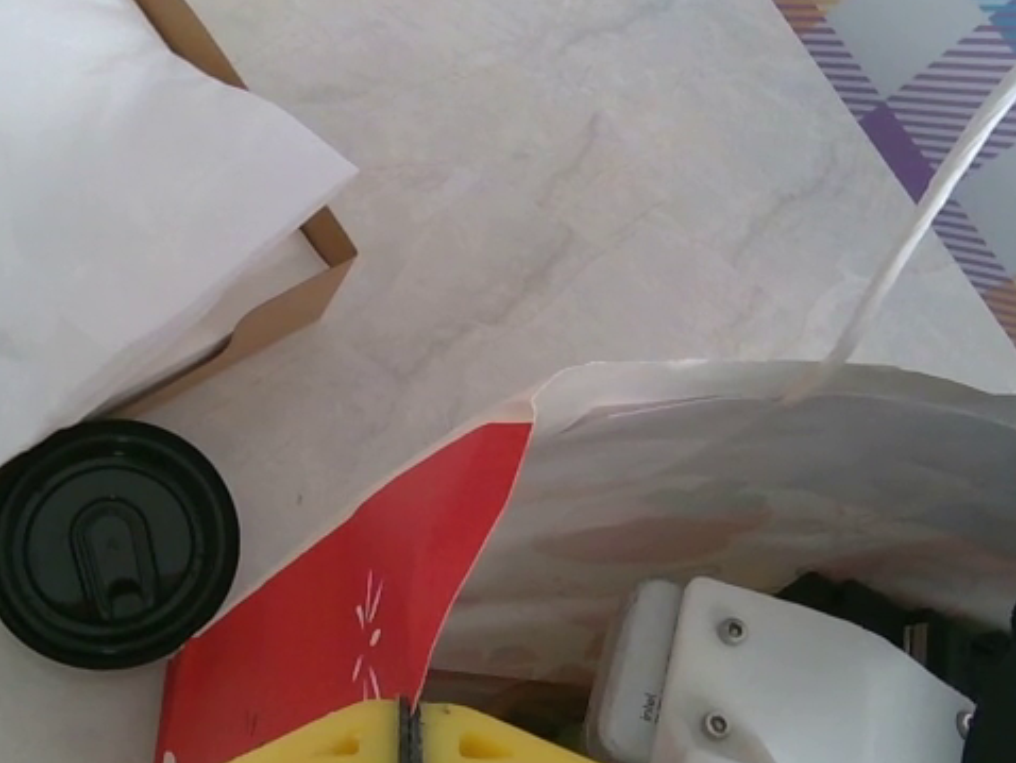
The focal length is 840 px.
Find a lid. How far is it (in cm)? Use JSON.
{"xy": [109, 528], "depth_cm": 31.7}
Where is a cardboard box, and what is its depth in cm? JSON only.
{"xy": [298, 307], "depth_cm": 36.6}
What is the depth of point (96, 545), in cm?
31.4
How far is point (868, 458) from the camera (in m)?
0.167
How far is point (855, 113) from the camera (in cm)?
70.1
